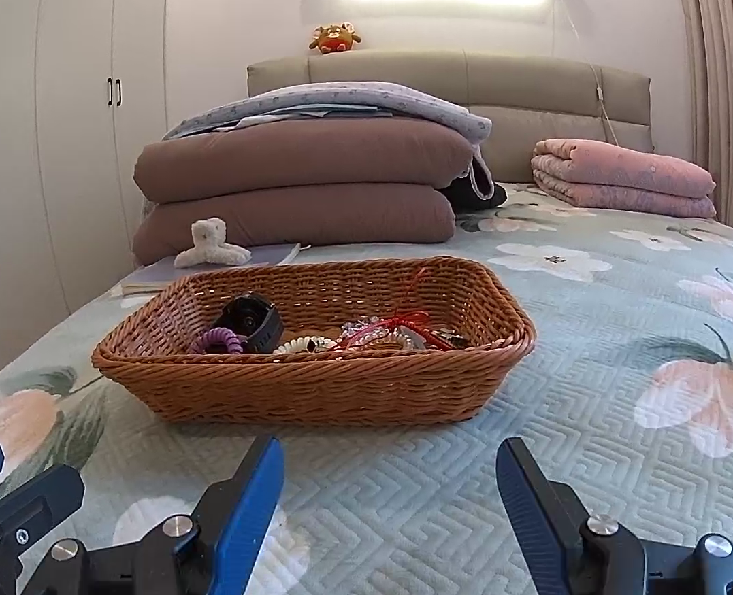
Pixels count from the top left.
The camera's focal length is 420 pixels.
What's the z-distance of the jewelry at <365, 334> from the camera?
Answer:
32.1 centimetres.
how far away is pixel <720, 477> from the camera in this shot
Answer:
16.8 centimetres.
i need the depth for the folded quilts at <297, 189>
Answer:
72.1 centimetres.
